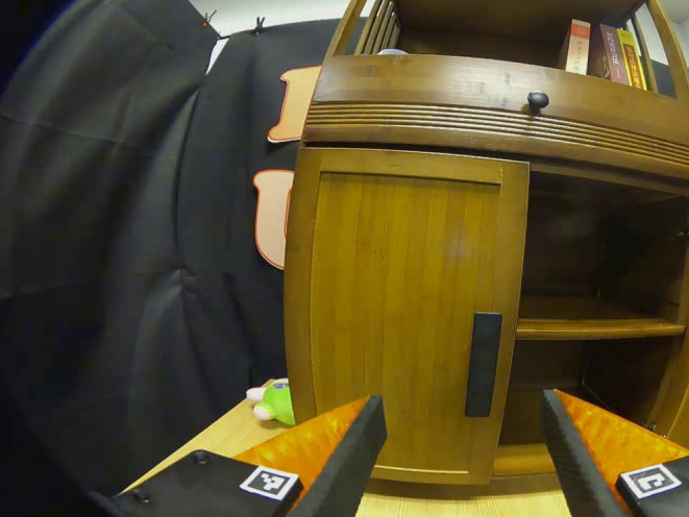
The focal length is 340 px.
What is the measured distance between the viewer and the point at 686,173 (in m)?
0.241

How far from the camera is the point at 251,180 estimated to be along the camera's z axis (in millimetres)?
978

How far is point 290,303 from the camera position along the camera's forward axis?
0.405 m

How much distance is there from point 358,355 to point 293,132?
777mm

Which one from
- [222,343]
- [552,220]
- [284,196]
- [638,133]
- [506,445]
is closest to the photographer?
[638,133]

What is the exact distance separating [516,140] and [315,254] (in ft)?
0.912

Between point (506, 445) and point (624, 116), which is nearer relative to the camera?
point (624, 116)

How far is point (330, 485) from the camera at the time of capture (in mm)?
82

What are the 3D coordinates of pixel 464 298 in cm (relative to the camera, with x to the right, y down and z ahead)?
(13.2, 5.2, 35.2)

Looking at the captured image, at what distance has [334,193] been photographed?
1.249 feet

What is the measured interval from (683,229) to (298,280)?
21.00 inches

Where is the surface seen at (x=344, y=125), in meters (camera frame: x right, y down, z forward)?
(-0.010, -0.179, 0.376)

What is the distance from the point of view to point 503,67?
323 millimetres

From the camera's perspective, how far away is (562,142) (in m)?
0.302

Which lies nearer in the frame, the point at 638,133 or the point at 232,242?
the point at 638,133

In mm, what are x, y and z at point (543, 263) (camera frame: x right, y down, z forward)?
(410, 14, 603)

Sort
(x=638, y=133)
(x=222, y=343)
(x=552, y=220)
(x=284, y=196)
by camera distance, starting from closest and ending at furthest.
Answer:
1. (x=638, y=133)
2. (x=552, y=220)
3. (x=284, y=196)
4. (x=222, y=343)

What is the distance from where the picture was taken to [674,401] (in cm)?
24.6

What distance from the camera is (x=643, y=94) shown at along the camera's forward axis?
257mm

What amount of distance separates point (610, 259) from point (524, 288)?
20.3cm

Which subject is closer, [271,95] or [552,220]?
[552,220]

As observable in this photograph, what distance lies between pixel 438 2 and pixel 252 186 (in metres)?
0.765

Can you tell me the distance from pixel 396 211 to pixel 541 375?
23.92 inches
